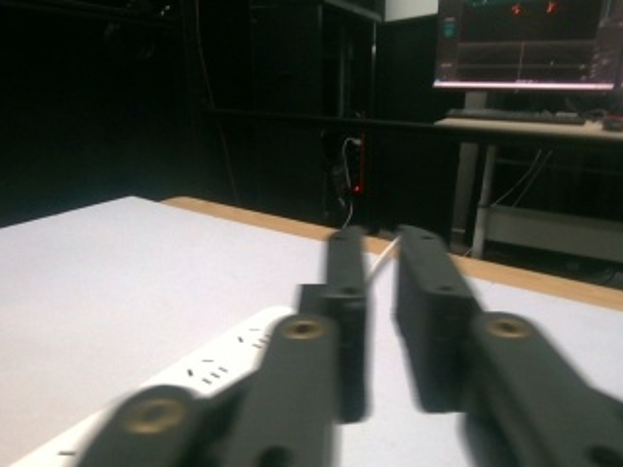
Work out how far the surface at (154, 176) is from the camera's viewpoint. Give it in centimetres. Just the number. 133.6
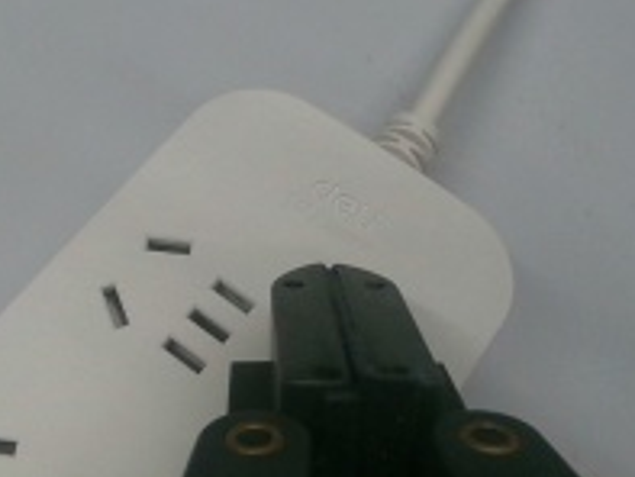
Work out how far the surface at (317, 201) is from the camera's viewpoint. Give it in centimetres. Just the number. 13.3
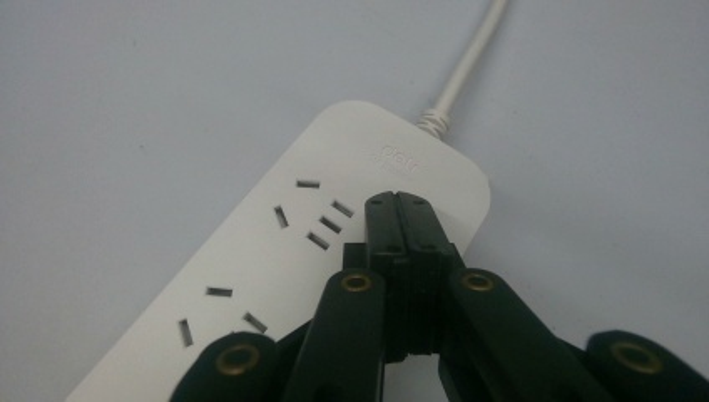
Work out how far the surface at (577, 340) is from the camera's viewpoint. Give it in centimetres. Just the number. 13.4
